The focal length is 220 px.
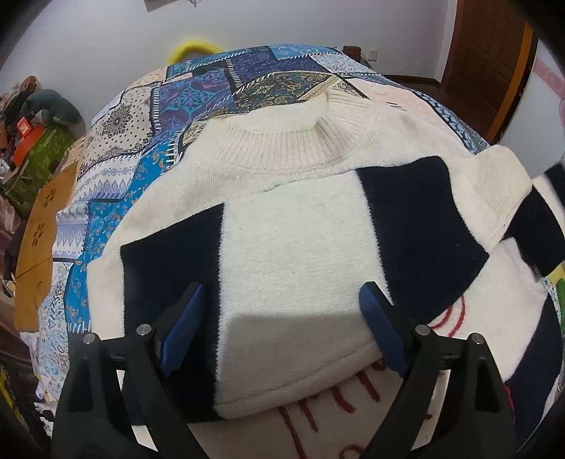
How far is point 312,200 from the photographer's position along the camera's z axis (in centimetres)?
13.8

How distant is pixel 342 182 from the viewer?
5.70 inches

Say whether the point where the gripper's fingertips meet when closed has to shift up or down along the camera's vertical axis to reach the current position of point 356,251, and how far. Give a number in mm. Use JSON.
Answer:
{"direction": "up", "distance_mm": 22}

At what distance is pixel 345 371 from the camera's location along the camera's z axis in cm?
8.2

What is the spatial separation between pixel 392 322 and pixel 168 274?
0.433 feet

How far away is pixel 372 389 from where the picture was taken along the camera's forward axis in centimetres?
7.3

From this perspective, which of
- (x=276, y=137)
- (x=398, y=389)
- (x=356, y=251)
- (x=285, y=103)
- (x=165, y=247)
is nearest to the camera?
(x=398, y=389)

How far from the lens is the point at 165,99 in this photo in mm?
379

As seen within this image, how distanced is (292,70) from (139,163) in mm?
380

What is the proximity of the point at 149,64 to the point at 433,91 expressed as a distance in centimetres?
229.0

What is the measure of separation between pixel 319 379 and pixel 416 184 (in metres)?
0.152

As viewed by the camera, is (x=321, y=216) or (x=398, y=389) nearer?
(x=398, y=389)

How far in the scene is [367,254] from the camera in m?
0.117

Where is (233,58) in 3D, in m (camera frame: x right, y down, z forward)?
(-0.135, -0.456, 0.442)

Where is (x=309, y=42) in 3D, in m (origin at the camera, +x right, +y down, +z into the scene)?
(0.170, -1.213, 1.029)

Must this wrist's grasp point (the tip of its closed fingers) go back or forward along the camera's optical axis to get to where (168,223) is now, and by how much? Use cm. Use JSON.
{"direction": "forward", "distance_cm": 2.6}

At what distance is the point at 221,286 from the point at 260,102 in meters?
0.215

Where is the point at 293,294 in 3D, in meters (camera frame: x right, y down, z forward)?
(0.005, 0.033, 0.106)

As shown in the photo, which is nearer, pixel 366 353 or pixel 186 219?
pixel 366 353

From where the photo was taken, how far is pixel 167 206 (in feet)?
0.526

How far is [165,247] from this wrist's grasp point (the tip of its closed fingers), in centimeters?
8.7

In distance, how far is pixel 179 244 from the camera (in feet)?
0.448

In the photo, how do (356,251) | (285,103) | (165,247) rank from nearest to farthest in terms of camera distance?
(356,251), (165,247), (285,103)

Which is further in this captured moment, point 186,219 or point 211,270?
point 186,219

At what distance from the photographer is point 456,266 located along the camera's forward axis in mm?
110

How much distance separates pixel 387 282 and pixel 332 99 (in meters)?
0.168

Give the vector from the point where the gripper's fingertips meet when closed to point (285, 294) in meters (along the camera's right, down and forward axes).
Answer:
(0.001, -0.001, -0.024)
